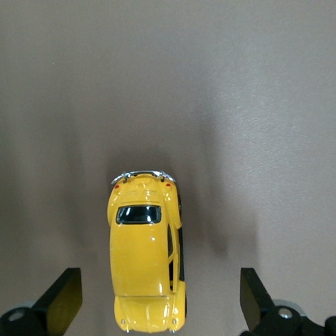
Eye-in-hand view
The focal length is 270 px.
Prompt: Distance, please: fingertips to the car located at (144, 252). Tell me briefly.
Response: It measures 20 millimeters.

